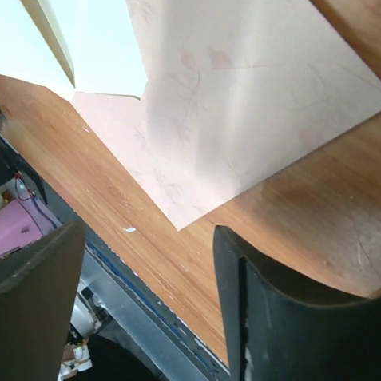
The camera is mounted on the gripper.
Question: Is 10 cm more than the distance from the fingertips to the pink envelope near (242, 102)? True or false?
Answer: true

